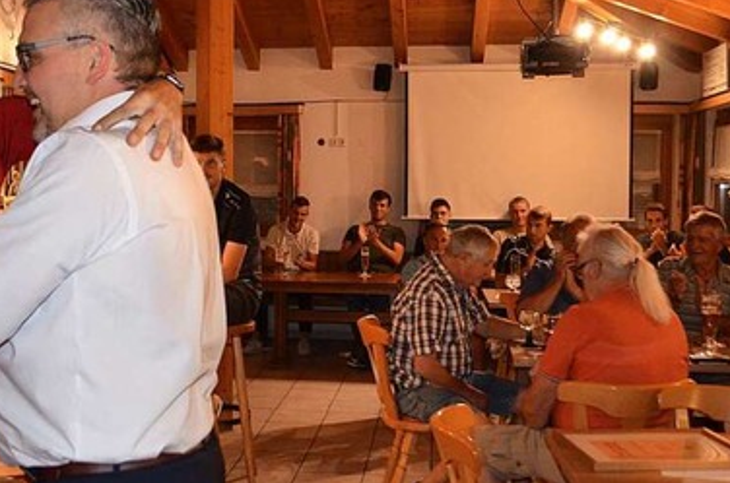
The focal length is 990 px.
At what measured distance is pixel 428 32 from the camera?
9.96 m

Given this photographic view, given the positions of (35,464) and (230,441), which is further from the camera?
(230,441)

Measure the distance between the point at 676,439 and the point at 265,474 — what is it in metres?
2.66

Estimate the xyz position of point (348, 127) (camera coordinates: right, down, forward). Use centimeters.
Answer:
(-17, -117, 1014)

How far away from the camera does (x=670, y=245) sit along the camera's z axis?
8274 millimetres

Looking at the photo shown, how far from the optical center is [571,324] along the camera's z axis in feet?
11.0

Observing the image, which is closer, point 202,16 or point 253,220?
point 253,220

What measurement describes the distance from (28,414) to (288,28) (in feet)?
29.5

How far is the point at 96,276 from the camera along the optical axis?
1.26 m

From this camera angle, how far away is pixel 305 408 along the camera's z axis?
6.58 m

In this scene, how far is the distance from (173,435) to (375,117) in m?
8.92

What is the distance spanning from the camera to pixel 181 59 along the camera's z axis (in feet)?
34.3

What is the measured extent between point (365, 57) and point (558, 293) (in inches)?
217

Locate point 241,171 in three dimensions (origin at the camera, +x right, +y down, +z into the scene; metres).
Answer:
(-1.30, -0.74, 10.40)

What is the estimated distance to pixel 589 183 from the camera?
9.85m

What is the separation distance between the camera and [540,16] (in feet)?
31.7

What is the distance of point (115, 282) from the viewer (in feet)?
4.15

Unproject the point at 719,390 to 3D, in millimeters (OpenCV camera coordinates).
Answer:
(1094, 463, 3229)

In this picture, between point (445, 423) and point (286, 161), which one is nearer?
point (445, 423)

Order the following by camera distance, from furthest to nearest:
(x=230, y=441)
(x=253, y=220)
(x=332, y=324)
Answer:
(x=332, y=324) → (x=230, y=441) → (x=253, y=220)

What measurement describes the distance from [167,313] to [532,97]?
887cm

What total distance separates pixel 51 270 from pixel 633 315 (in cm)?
254

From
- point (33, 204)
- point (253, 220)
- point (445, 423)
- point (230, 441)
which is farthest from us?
point (230, 441)
